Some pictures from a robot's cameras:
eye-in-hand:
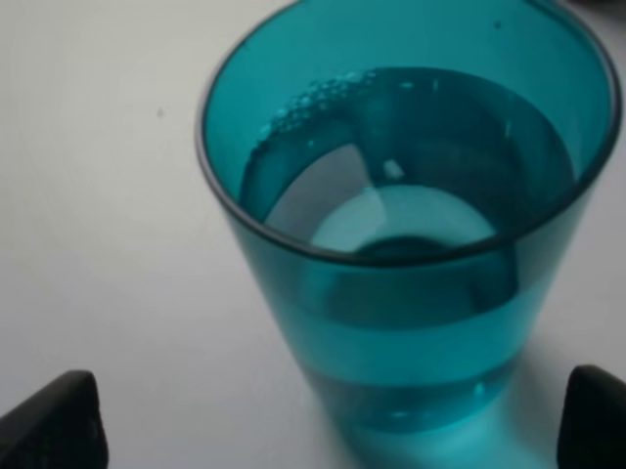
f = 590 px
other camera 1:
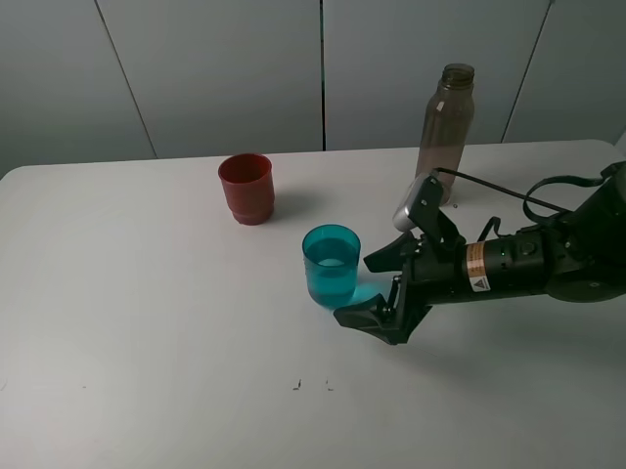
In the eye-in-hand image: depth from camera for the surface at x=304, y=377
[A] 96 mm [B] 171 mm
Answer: B
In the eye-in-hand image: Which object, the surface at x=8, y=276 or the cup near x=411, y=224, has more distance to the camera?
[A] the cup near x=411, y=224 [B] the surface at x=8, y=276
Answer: B
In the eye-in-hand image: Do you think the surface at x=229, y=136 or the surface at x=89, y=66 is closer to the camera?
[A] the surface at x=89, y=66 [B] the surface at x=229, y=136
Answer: B
